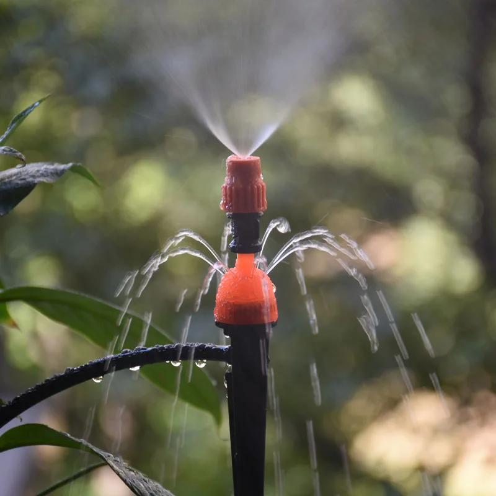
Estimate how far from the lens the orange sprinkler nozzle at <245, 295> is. approx. 11.8 in
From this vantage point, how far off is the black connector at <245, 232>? approx. 12.1 in
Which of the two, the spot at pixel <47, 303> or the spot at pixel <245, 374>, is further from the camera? the spot at pixel <47, 303>
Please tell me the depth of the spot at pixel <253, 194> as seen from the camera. approx. 11.8 in
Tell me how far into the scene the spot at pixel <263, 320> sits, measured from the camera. approx. 11.9 in
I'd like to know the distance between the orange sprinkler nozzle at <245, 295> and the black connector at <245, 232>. approx. 0.9 in
